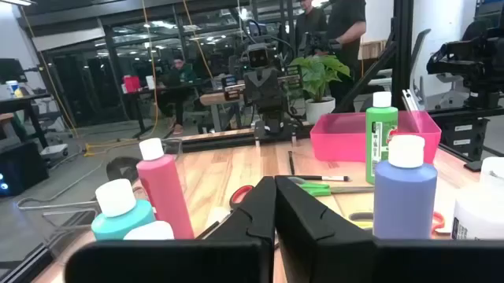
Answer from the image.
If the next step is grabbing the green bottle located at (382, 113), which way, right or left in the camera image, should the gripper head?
right
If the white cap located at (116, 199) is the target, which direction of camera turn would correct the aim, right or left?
left
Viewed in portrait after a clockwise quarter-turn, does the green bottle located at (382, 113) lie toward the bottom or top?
bottom
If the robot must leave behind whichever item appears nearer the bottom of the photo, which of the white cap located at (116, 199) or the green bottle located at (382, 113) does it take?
the green bottle
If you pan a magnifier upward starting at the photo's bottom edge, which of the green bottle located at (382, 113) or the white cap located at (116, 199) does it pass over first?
the white cap
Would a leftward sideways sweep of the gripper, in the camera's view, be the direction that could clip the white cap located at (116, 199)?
yes
